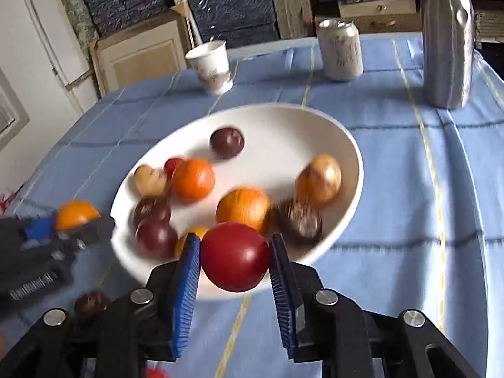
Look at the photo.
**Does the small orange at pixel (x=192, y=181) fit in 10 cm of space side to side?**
yes

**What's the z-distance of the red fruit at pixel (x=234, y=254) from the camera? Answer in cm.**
Approximately 11.0 cm.

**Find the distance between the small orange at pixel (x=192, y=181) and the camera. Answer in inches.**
11.2 in from the camera.

